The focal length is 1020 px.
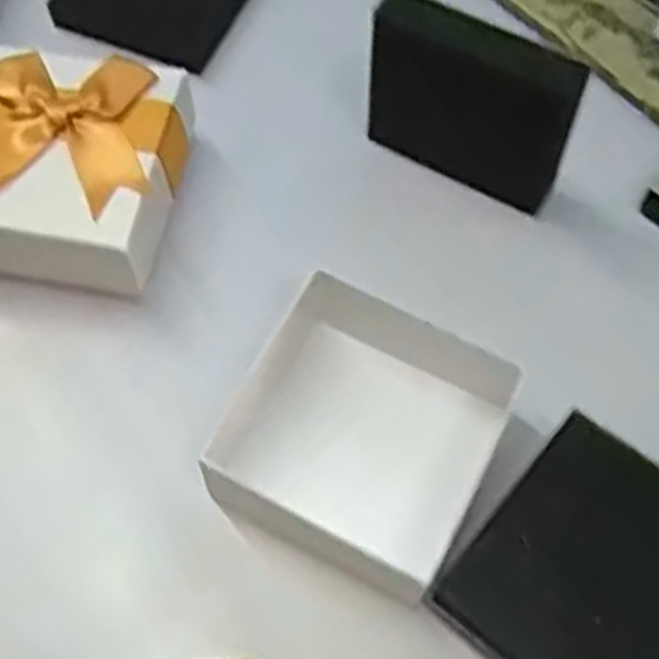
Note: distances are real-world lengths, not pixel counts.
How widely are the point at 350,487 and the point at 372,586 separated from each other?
2.9 cm

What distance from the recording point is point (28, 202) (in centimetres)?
30.6

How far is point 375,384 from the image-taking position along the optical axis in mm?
315

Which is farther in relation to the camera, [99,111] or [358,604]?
[99,111]

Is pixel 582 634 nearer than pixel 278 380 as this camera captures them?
Yes

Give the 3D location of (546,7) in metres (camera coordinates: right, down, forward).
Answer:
(0.081, -0.121, 0.386)

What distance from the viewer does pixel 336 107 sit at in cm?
36.7

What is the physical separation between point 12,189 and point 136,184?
0.127 ft

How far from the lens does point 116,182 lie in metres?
0.307

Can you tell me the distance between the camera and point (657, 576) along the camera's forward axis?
0.268 metres

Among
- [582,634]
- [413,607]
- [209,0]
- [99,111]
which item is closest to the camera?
[582,634]

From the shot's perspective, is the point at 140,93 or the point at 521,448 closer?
the point at 521,448

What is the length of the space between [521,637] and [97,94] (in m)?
0.202

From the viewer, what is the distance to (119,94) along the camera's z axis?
0.321m

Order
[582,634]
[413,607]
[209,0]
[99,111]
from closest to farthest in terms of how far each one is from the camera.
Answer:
1. [582,634]
2. [413,607]
3. [99,111]
4. [209,0]

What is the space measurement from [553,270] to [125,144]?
145 millimetres

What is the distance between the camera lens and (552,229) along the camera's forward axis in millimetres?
345

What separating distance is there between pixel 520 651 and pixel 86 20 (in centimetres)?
26.3

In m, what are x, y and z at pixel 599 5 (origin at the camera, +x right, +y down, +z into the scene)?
(0.101, -0.121, 0.385)

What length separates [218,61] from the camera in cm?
37.3

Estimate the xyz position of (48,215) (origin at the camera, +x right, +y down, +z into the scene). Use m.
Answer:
(-0.085, -0.034, 0.303)

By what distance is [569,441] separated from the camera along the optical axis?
11.19 inches

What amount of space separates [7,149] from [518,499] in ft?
0.601
